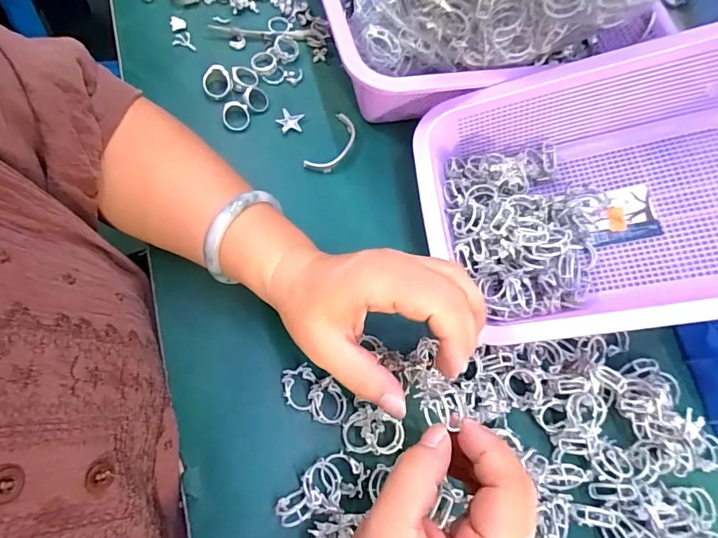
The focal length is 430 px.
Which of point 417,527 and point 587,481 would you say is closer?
point 417,527

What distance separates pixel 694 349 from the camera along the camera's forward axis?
0.372m

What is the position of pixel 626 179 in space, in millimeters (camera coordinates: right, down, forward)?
(212, -71, 363)

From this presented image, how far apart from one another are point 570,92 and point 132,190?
322mm

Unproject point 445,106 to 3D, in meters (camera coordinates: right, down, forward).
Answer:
(0.066, -0.126, 0.345)

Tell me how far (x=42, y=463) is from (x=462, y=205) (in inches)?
11.79

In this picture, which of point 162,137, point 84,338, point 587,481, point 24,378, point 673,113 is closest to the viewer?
point 24,378

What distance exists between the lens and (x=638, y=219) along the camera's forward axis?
0.352 meters

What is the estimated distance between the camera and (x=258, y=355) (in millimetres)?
319

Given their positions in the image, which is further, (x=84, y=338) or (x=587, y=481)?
(x=587, y=481)

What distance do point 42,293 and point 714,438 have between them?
1.504 ft

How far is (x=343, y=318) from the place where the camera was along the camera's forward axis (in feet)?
0.748

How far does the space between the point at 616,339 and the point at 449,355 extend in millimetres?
219

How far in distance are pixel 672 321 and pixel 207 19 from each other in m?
0.442

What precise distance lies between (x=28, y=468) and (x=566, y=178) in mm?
400

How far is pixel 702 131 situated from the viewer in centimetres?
36.2

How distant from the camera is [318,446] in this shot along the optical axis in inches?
11.82

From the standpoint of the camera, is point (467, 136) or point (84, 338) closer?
point (84, 338)

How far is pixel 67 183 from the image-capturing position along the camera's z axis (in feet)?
0.786

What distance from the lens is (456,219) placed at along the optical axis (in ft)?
1.107

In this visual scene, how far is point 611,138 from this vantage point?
1.225ft

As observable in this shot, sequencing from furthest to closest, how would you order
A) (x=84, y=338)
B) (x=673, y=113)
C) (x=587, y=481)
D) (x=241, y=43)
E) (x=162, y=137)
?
(x=241, y=43) > (x=673, y=113) > (x=587, y=481) > (x=162, y=137) > (x=84, y=338)

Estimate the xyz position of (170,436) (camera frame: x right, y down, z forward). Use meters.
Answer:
(-0.121, 0.107, 0.268)
